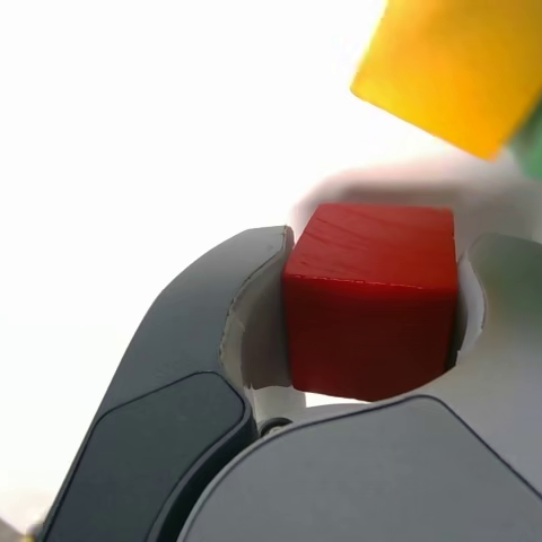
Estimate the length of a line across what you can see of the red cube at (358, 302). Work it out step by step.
Real size ≈ 3.9 cm
Endpoints: (284, 299), (454, 306)
Size in pixels = √((454 - 284)² + (306 - 299)²) = 170 px
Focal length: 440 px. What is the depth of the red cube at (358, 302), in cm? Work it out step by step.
Depth = focal length × real size / size in pixels = 440 × 3.9 / 170 = 10.1 cm
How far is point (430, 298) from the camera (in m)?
0.096
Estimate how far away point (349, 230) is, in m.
0.118
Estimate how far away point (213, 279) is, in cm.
9.9
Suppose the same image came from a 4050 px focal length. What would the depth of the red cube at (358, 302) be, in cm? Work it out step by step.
Depth = focal length × real size / size in pixels = 4050 × 3.9 / 170 = 92.9 cm
